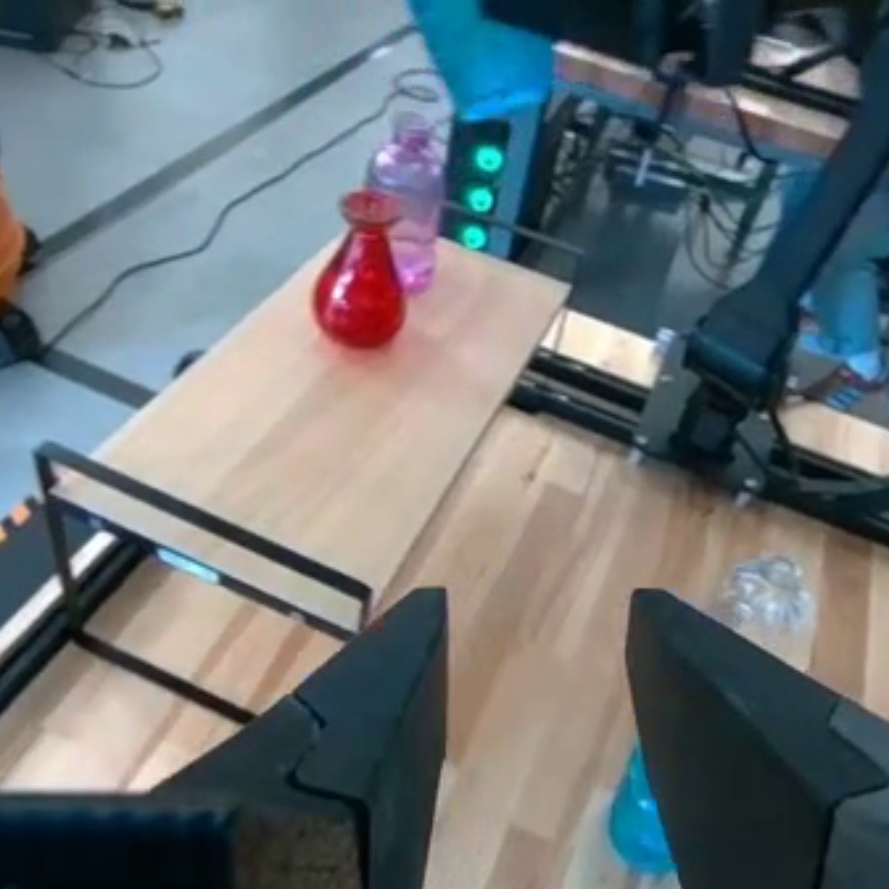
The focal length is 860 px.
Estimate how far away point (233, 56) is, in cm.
345.0
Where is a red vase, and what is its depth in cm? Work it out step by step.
Pixel: (357, 288)
Edges: (358, 191), (358, 346)
Size in the image = 346 - 191 = 155 px
True size ≈ 10.7 cm
Depth = focal length × true size / size in the image = 860 × 10.7 / 155 = 59.4 cm
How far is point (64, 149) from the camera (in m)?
2.719
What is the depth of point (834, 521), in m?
0.798
